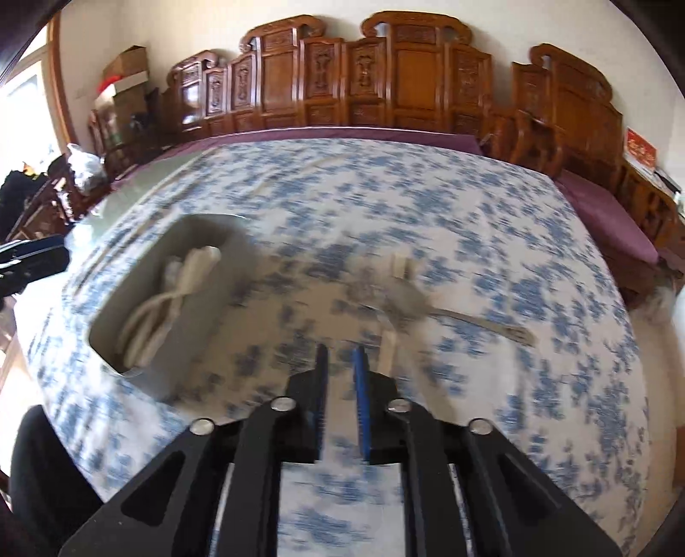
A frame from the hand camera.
Query: please estimate depth for point column 435, row 455
Reply in plain English.
Result: Somewhere near 5.5 cm.
Query: How far does the camera sit from point column 232, row 161? Reply in plain English.
Result: About 56.3 cm.
Query: Would you say point column 520, row 355 lies more than 40 cm from where the camera is? Answer yes or no.
Result: no
Query: When you look at this picture and think about how far things are from the camera, which would you say is nearer, point column 167, row 409 or point column 542, row 291? Reply in plain English.
Result: Point column 167, row 409 is closer to the camera.
Query: Is point column 461, row 78 farther from the camera than point column 179, row 116? Answer yes or no.
Result: no
